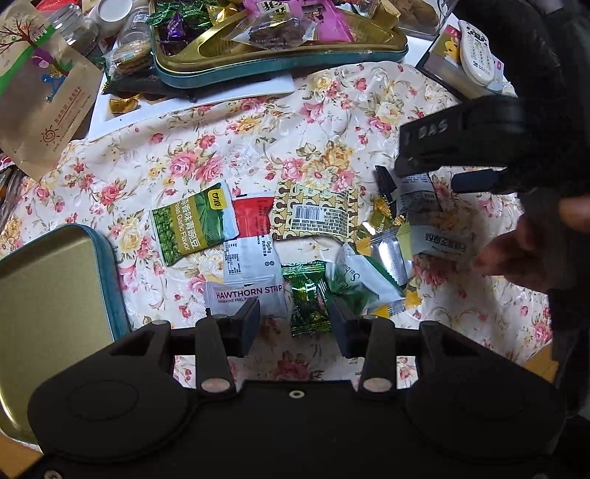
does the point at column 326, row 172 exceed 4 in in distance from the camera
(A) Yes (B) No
A
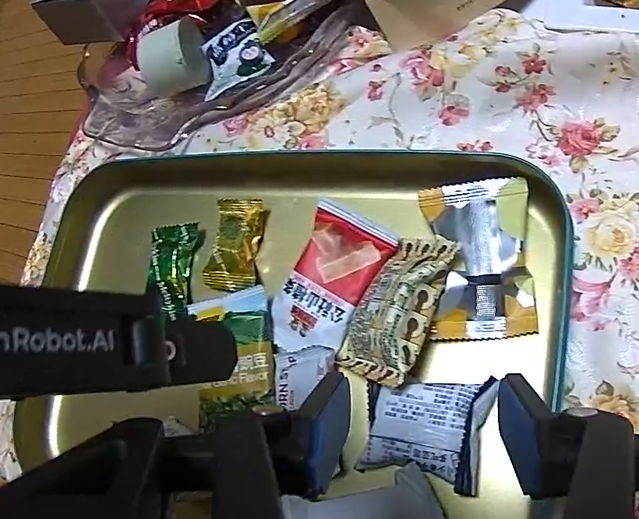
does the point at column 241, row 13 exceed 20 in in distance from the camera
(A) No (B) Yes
A
